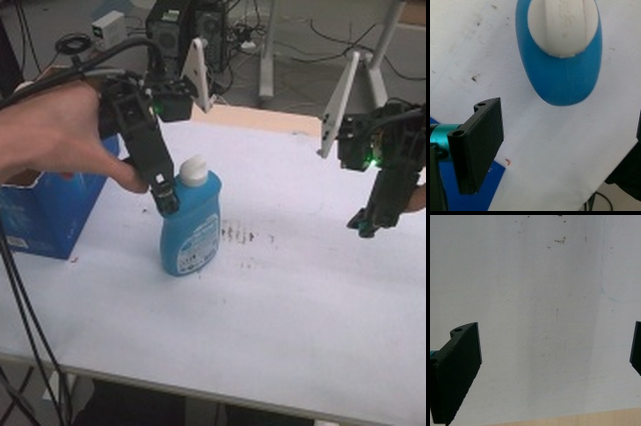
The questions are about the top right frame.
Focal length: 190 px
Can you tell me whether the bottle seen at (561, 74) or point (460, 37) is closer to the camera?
Closer: the bottle seen at (561, 74)
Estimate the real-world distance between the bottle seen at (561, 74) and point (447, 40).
About 23.1 cm, straight-line.
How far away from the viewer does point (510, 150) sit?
The camera is 30.2 cm from point (510, 150).
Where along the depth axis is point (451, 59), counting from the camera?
Estimated at 28.2 cm.
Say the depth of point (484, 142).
8.7 cm or so.
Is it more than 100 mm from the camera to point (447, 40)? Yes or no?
Yes
